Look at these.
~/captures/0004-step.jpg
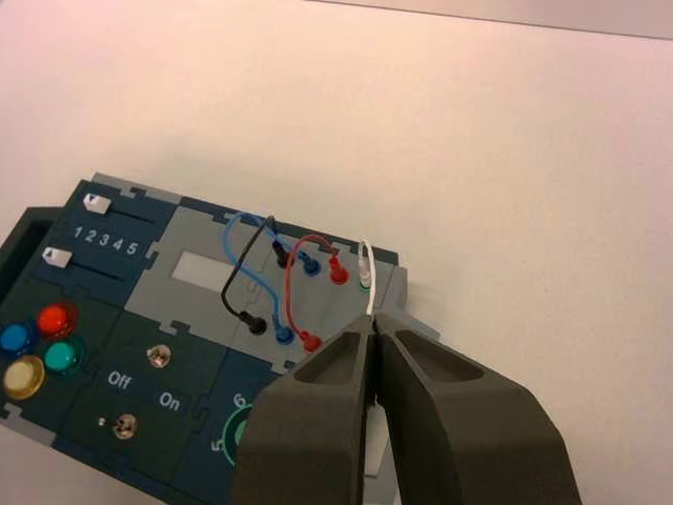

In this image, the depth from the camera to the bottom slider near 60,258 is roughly 38.2 cm.
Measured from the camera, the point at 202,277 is 36.5 cm away.
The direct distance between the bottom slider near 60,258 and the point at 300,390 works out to 37.4 cm.
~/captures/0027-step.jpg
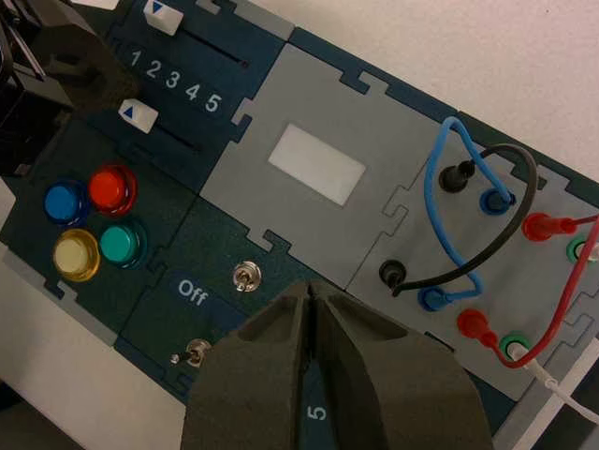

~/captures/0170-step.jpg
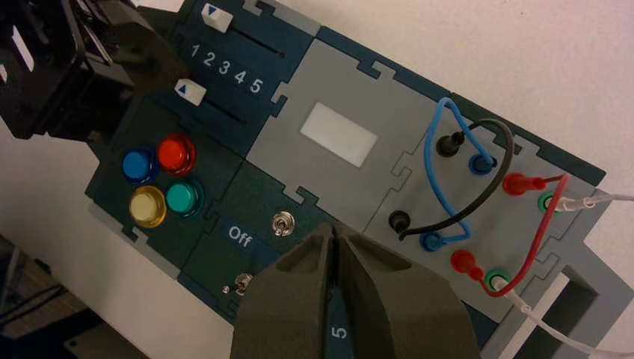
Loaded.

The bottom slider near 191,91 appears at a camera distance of 23.3 cm.
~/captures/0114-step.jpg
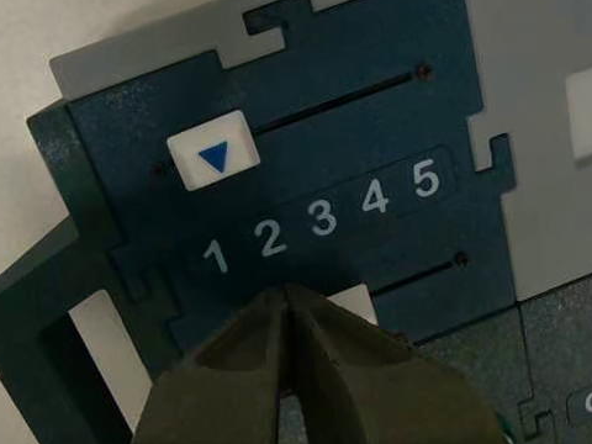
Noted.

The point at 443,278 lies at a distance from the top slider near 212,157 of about 8.0 cm.
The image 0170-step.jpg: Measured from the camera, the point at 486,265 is 19.4 cm away.
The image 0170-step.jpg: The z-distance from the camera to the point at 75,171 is 37.1 cm.
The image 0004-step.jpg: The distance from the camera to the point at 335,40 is 56.3 cm.
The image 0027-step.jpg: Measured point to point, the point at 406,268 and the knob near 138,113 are 17.1 cm apart.
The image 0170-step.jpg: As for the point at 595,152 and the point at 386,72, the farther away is the point at 595,152.
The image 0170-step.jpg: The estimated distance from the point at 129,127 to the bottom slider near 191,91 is 6.4 cm.
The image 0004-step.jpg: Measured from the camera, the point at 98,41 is 63.4 cm away.
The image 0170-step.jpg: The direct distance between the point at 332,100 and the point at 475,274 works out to 13.8 cm.
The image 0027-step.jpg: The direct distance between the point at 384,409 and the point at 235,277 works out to 16.0 cm.
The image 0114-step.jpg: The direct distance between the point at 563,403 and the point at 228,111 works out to 14.8 cm.
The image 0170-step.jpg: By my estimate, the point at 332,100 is 21.8 cm from the camera.
